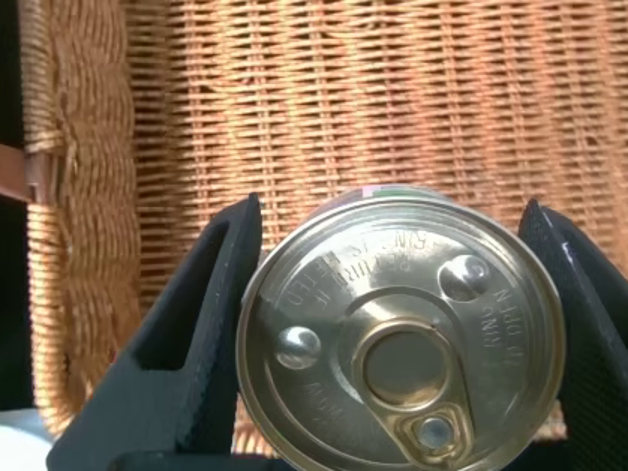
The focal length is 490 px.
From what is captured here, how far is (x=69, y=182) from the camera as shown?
175mm

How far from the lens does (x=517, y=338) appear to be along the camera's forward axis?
94 mm

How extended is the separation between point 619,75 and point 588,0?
0.123ft

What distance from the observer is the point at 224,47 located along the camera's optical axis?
8.99 inches

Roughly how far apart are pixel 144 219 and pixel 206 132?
4.8cm

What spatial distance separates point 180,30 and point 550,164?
180mm

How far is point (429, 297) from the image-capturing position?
0.10 meters

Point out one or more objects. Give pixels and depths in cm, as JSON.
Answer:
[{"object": "small tin", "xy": [400, 365], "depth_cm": 9.4}]

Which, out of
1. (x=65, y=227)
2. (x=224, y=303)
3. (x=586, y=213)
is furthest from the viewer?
(x=586, y=213)

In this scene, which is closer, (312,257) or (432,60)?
(312,257)

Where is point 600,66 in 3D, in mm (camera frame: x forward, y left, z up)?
(212, -131, 77)

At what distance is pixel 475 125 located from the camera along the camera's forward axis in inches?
8.53

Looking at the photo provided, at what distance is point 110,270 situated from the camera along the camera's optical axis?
0.20 meters

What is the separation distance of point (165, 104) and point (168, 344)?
166 mm

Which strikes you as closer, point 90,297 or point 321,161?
point 90,297

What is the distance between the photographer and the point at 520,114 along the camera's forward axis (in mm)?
215

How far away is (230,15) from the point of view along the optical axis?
229 millimetres

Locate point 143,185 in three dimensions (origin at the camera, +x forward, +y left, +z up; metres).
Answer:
(0.227, 0.076, 0.023)
